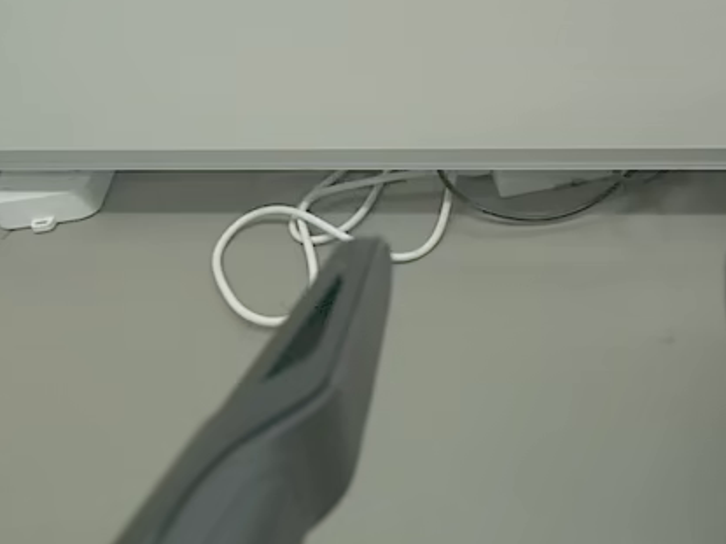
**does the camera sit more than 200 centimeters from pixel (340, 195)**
No.

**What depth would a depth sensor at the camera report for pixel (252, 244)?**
77.7 centimeters.

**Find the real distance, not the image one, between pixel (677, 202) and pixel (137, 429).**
45.9 centimeters.

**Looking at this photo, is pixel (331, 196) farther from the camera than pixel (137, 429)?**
Yes.

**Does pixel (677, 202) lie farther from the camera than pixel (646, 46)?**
Yes.

